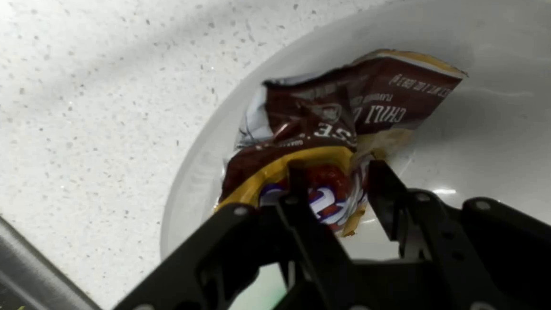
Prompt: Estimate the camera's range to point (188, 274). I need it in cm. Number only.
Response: 9.1

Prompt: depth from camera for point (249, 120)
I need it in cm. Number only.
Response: 14.8

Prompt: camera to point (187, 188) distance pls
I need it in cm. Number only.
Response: 22.5

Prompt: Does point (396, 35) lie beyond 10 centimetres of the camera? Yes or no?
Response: yes

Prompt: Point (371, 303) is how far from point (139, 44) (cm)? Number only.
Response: 16.4

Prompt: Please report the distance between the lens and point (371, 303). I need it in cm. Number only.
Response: 7.3

